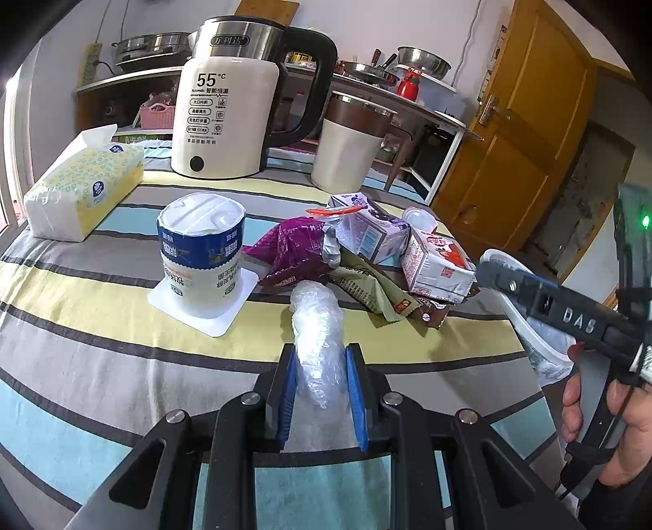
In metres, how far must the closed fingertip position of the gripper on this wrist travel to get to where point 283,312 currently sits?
0.04

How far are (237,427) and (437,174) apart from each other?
1.24 meters

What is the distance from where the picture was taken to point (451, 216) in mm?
1184

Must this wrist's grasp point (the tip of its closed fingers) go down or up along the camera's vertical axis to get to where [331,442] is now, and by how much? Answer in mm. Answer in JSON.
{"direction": "down", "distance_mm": 45}

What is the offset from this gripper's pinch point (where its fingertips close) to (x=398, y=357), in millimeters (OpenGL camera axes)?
(51, -14, -29)

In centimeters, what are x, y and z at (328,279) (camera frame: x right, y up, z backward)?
(0.4, 0.4, -19.5)

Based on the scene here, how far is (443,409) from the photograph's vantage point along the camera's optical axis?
0.14 metres

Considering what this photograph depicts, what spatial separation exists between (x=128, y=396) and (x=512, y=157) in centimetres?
153.7

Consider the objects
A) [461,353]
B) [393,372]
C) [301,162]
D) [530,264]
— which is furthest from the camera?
[530,264]

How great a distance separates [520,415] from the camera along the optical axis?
142 mm

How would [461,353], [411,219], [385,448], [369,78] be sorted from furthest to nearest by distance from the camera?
[369,78] > [411,219] > [461,353] > [385,448]

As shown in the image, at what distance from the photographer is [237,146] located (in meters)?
0.26

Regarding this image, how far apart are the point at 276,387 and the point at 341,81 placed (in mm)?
976

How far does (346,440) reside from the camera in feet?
0.37

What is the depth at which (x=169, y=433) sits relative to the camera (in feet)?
0.18

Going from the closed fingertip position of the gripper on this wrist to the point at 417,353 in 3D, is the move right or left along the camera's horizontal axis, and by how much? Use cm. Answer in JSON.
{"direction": "right", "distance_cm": 6.8}

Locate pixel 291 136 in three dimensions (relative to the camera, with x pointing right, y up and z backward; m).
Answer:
(-0.041, 0.196, -0.288)

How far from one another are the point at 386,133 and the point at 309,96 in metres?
0.11

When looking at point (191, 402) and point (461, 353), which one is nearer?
point (191, 402)

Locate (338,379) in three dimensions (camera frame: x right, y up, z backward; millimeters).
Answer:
(6, -41, -103)

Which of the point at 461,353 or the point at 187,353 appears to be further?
the point at 461,353

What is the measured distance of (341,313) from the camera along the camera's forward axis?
12.6 centimetres

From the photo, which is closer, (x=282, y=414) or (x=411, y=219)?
(x=282, y=414)

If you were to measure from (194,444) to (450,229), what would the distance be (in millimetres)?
1433

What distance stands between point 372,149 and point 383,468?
1.063ft

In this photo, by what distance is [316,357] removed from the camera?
10.6 cm

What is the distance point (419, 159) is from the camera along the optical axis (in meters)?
1.14
